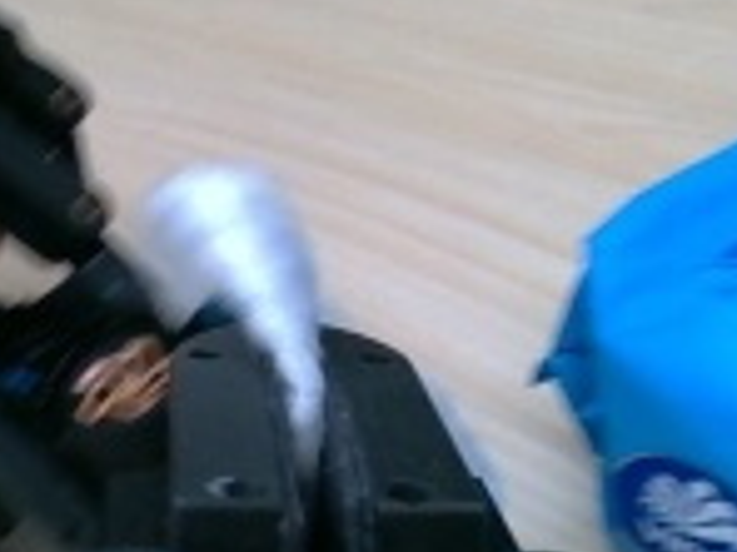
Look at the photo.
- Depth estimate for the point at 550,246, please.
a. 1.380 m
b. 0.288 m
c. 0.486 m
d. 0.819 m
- b
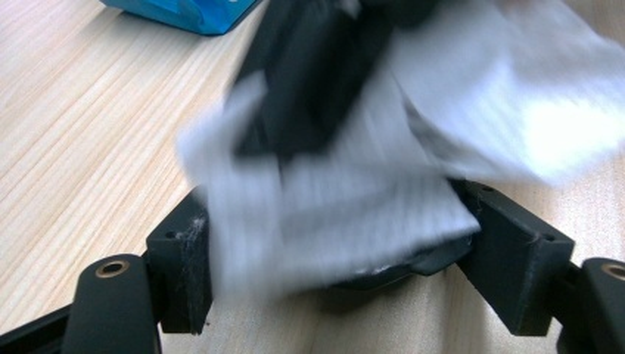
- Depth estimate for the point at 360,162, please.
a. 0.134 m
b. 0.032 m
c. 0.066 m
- c
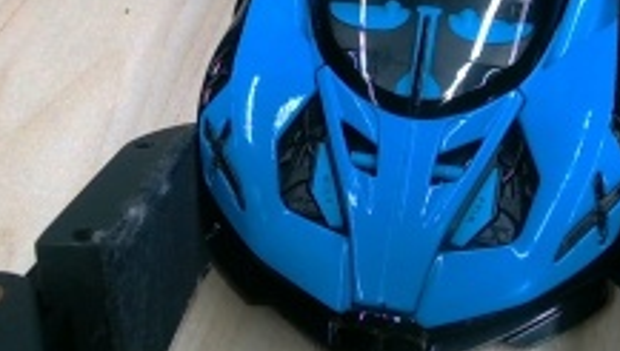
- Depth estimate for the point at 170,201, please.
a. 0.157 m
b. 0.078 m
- b
